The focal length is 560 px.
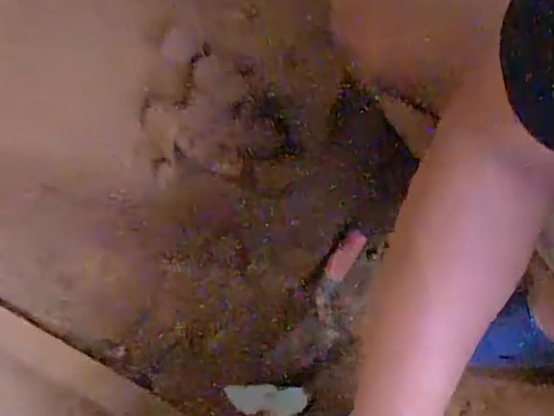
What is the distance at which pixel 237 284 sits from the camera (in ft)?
2.50

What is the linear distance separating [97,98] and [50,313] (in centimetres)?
30.8

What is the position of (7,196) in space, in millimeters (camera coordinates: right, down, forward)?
(-352, -7, 824)

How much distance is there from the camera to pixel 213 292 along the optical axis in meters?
0.77

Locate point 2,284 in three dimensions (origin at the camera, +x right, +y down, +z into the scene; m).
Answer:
(-0.380, 0.115, 0.851)

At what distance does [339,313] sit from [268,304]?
0.10 meters

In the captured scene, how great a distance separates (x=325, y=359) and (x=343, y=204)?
0.21 meters

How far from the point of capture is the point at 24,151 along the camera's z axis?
802mm

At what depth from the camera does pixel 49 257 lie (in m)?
0.82

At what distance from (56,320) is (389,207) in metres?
0.49

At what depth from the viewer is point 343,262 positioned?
28.84 inches

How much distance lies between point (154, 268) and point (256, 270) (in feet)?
0.45

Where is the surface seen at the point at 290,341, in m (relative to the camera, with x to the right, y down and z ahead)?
(0.019, 0.183, 0.745)

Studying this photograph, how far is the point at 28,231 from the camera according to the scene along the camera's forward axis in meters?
0.83

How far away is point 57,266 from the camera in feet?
2.70

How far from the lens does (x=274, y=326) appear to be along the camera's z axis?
75.1 cm

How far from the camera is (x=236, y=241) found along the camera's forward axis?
2.489ft

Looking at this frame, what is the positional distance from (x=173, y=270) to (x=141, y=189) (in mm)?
112
